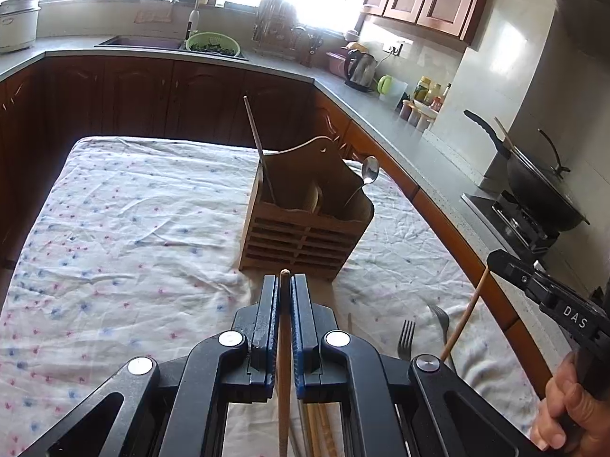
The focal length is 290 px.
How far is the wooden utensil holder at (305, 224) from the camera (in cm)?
35.3
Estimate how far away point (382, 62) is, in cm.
169.6
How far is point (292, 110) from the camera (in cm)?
149.1
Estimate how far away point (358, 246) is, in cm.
50.1
